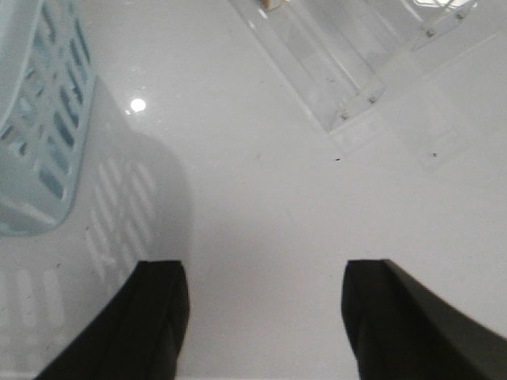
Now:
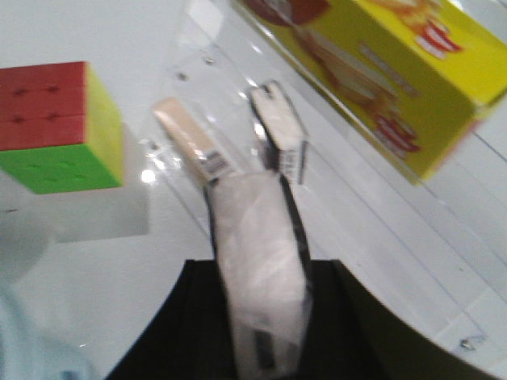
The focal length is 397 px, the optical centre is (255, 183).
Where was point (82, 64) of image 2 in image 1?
out of view
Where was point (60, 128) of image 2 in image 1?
out of view
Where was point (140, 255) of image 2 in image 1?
out of view
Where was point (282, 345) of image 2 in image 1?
out of view
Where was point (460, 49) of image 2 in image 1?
out of view
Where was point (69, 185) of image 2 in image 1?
out of view
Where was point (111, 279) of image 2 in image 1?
[125, 11]
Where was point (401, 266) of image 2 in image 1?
[399, 24]
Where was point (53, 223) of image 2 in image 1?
out of view
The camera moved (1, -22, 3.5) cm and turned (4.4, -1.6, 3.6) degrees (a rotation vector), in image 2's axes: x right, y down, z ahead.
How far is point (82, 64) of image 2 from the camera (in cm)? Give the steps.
Match in image 1: out of view, so can't triangulate
Depth by eye ≈ 36.0 cm
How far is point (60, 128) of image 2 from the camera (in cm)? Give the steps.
Match in image 1: out of view, so can't triangulate
Depth by eye ≈ 33.4 cm
